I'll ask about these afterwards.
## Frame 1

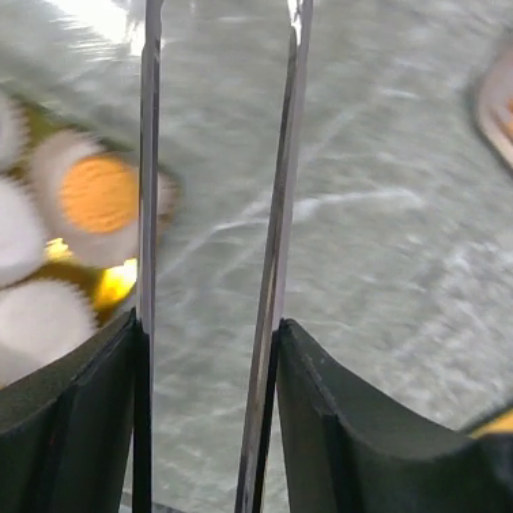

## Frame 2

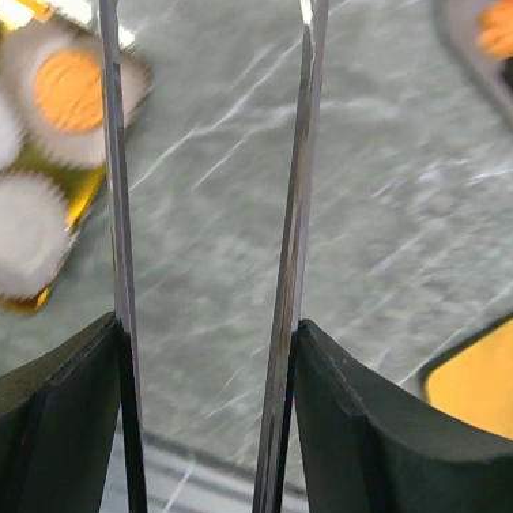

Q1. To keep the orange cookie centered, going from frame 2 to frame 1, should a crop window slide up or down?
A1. down

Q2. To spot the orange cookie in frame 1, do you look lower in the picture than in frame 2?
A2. yes

